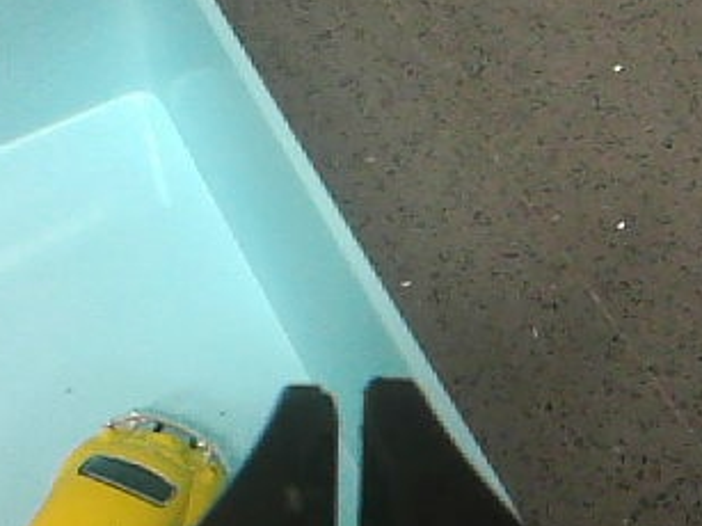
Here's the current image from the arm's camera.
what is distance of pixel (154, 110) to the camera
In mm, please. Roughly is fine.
Approximately 401 millimeters.
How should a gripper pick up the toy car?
Grasp it gently across the sides of its body and lift it straight up, clear of the walls.
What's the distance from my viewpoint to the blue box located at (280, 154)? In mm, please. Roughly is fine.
Approximately 287 millimeters.
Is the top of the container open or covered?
Open
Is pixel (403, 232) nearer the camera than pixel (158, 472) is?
No.
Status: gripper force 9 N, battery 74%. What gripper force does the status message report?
9 N
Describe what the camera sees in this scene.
A light blue, straight-sided container rests on a dark brownish speckled surface, and a yellow toy car sits inside it. Two dark gripper fingers reach in from the bottom edge of the photo.
